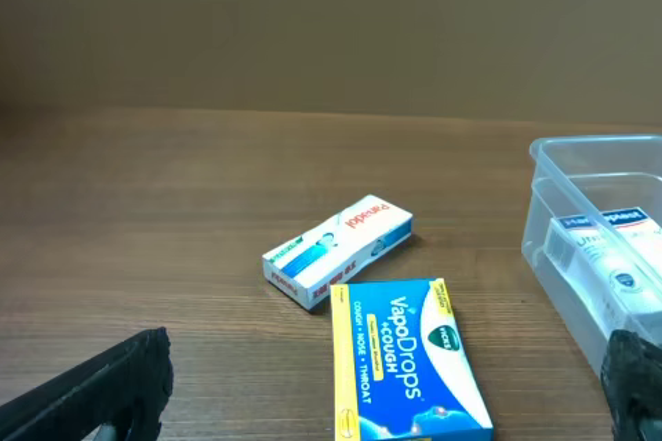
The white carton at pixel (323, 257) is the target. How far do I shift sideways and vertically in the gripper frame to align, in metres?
left: 0.05 / down: 0.11
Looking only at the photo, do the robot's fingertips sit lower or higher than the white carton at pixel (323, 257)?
Lower
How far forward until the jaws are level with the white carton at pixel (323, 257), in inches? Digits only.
8
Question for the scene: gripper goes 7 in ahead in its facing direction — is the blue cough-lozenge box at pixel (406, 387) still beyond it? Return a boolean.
False
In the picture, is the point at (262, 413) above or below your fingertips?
Below
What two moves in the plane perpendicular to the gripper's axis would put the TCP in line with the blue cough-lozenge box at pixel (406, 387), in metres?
right: 0.01 / down: 0.13
